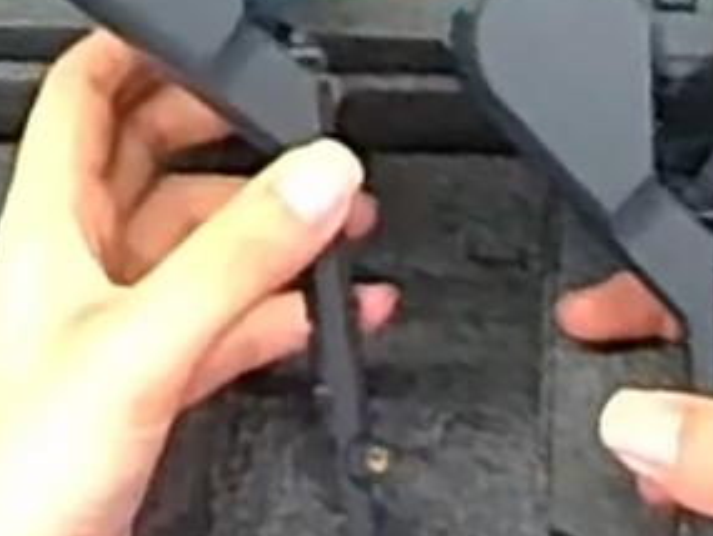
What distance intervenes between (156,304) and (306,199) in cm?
3.5

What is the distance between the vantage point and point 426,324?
0.540 m

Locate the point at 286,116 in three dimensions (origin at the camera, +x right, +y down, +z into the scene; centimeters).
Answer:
(-1.4, -2.9, 38.6)

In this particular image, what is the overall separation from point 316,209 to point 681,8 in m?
0.112

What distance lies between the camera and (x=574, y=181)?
389 millimetres

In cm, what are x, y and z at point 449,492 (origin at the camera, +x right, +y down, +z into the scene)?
(2.2, 5.3, 47.8)

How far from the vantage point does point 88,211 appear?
16.61 inches

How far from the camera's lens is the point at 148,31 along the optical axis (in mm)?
380

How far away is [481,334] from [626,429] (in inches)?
6.22

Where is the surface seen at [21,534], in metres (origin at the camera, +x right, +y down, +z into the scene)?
(-0.063, 0.050, 0.384)

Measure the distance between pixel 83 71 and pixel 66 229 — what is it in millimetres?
43

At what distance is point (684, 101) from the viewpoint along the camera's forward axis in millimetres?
448

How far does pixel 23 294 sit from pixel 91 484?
46 millimetres

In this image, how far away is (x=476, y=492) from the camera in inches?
18.82

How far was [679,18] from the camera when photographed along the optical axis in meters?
0.443

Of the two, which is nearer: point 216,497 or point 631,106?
point 631,106

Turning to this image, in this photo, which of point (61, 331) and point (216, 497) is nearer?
point (61, 331)

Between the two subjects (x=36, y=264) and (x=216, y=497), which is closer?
(x=36, y=264)

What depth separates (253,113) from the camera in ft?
1.264

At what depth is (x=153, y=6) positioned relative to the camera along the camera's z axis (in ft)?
1.244
